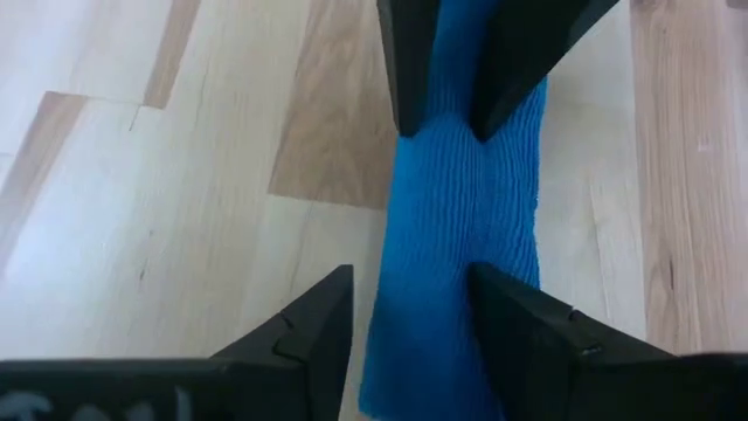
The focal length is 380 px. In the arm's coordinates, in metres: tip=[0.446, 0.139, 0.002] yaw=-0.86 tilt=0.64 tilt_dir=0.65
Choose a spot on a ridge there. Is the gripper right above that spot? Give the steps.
Ridge there: at (450, 147)
Going straight down, the gripper lands at: (406, 276)
Offset right in the image ≈ 0.016 m
Offset up in the image ≈ 0.042 m
Image right, in the arm's axes = (cos(yaw), sin(yaw)) = (cos(-0.86), sin(-0.86)) = (0.652, -0.758)
Image up, in the arm's axes = (-sin(yaw), cos(yaw)) = (0.758, 0.652)
Move = offset right × image right + offset up × image up = 0.016 × (0.652, -0.758) + 0.042 × (0.758, 0.652) = (0.042, 0.015) m
Target = tip + move = (0.446, 0.139) + (0.042, 0.015) = (0.488, 0.154) m
Distance to move = √(0.042² + 0.015²) = 0.045 m
Lined up (within 0.02 m)? 0.045 ≥ 0.02, so no
